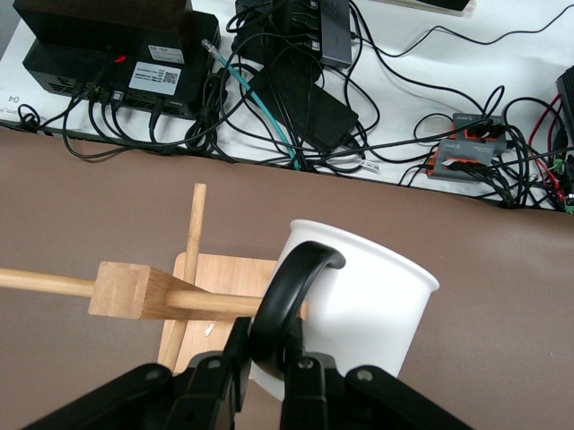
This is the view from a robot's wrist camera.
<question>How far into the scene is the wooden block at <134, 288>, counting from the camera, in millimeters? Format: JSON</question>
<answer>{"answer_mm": 166}</answer>
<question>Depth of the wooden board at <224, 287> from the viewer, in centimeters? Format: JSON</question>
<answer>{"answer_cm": 49.3}</answer>
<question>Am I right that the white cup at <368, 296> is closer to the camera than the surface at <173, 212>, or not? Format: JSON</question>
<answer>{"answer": true}</answer>
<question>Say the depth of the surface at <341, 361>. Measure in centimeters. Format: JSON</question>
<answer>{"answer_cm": 16.3}</answer>
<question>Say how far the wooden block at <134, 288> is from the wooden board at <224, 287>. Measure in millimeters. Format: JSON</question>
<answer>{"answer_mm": 333}</answer>
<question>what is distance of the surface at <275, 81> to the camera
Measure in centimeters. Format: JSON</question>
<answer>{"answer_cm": 54.7}</answer>
